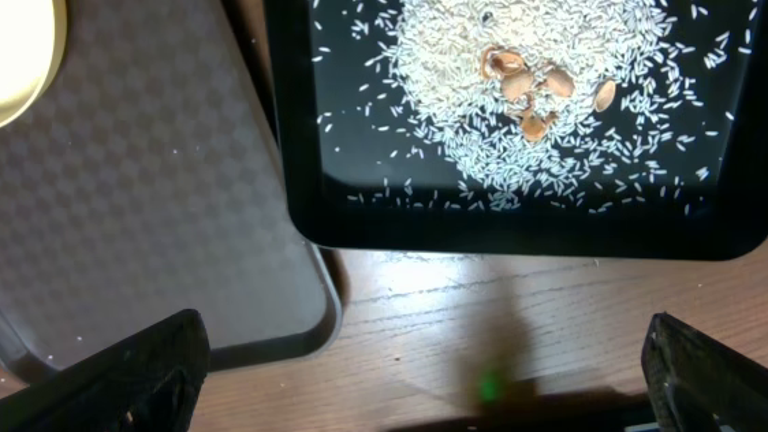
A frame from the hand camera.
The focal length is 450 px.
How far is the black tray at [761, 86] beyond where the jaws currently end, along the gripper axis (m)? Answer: 0.173
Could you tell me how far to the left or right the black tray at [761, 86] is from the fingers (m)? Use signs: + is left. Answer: -0.187
